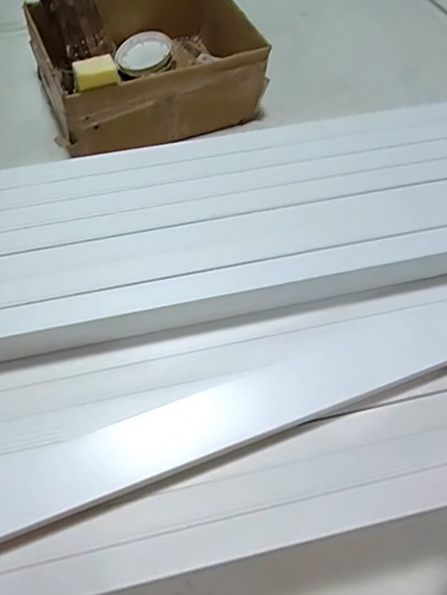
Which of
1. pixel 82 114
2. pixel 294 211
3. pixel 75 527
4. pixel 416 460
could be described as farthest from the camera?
pixel 82 114

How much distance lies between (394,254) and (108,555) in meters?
0.329

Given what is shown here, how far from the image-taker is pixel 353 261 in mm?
413

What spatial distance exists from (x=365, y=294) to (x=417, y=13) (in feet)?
2.582

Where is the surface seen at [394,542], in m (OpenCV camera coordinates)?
(0.154, 0.224, 0.472)

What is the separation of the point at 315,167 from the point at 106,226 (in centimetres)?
21.4

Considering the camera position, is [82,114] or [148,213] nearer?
[148,213]

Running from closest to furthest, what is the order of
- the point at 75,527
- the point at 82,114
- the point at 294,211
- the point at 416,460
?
the point at 75,527 < the point at 416,460 < the point at 294,211 < the point at 82,114

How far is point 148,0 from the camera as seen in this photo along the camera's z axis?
2.391ft

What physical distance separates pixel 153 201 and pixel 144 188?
0.018 meters

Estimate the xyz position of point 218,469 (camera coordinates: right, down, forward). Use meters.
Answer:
(-0.006, 0.129, 0.366)

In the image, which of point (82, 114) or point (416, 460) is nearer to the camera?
point (416, 460)

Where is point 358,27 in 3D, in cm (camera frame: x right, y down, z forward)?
(26.3, -53.7, 92.3)

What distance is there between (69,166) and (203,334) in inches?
8.49

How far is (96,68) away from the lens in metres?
0.558

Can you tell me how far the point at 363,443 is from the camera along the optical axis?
389 mm

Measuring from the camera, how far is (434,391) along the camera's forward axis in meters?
0.416

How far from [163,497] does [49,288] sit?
0.186 metres

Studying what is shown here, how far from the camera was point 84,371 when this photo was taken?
1.281 ft

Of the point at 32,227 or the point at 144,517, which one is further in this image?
the point at 32,227

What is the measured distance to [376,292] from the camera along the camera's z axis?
0.447 metres

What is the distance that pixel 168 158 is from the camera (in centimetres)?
46.0

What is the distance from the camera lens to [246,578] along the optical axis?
1.489 feet
